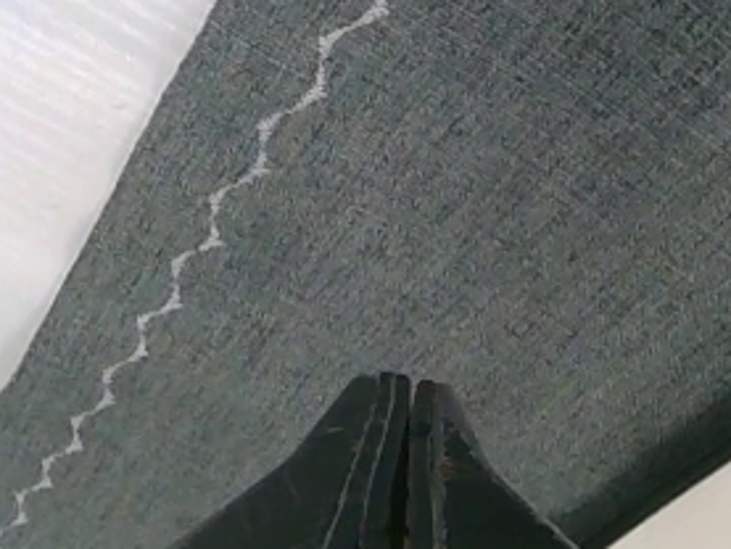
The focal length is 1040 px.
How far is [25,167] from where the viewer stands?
211 millimetres

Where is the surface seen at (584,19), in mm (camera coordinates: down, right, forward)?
(-41, 36, 166)

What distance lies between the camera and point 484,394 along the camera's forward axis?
0.232 meters

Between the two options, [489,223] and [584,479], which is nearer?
[489,223]

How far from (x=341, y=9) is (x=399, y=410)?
3.03 inches

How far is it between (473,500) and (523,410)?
0.140 m

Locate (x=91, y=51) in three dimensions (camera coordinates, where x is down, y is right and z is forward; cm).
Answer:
(-4.0, -4.9, 18.9)

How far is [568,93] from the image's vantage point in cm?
17.6

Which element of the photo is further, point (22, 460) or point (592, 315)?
point (22, 460)

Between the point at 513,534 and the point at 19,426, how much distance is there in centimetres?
21.2

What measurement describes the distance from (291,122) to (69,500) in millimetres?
154

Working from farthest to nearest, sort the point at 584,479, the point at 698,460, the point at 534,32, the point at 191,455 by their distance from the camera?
the point at 191,455 > the point at 584,479 > the point at 698,460 > the point at 534,32

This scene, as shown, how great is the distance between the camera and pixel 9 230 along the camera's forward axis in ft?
0.738

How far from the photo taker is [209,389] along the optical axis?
0.248m

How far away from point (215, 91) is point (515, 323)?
0.077 m

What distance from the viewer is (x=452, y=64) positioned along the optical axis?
0.176 metres

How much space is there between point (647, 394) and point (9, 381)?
0.154 m

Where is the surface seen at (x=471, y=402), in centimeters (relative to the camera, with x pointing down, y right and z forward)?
(2.9, 2.4, 23.4)

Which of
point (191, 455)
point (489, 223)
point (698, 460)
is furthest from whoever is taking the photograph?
point (191, 455)

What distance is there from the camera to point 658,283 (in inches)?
7.86

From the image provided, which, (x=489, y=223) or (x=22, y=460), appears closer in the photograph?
(x=489, y=223)

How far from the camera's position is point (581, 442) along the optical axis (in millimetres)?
235

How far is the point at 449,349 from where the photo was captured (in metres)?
0.224
